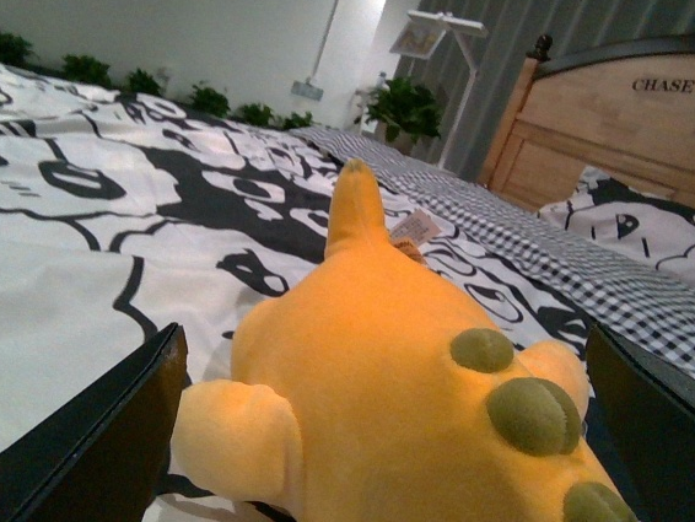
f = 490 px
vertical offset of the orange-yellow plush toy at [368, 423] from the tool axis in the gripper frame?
Move the gripper 5.8 cm down.
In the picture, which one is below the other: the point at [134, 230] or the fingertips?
In the picture, the fingertips are below the point at [134, 230].
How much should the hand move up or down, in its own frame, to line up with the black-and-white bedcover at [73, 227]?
You'd move 13.1 cm down.
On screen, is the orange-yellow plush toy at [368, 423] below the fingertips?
Yes.
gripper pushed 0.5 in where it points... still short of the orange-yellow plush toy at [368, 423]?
yes
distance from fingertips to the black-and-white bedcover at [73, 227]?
Estimated at 38.6 cm.
